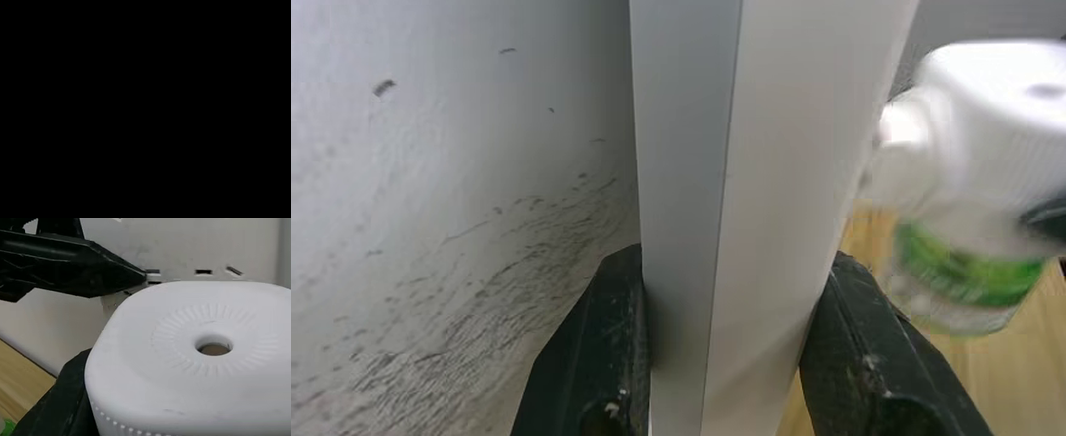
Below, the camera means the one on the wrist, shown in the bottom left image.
distance from camera to the spot at (60, 252):
15 cm
the spot at (204, 351) depth:
8 cm
the white mosquito repellent heater @ (216, 368) z-depth:
6 cm
